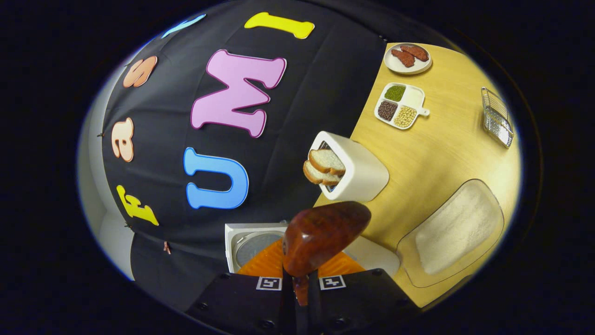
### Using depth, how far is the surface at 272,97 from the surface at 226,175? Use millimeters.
Approx. 388 millimeters.

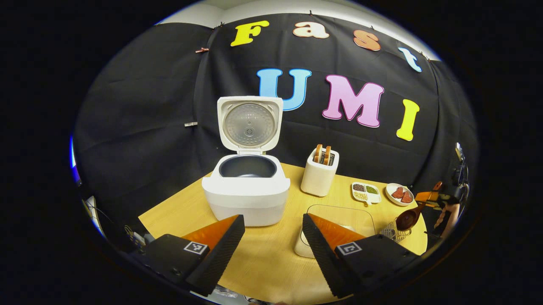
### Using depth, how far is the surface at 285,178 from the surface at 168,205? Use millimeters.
Approx. 478 millimeters.

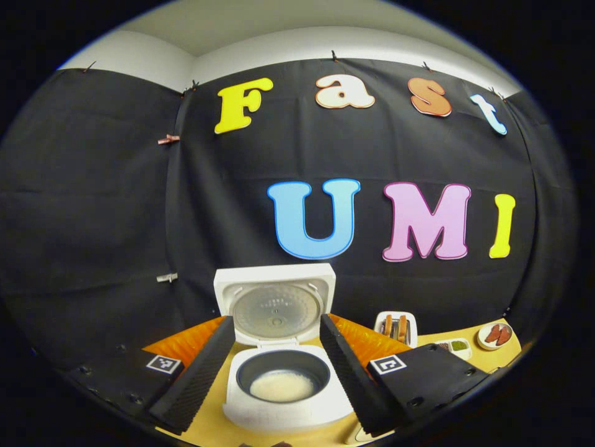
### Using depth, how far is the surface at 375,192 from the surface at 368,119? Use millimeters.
Approx. 323 millimeters.

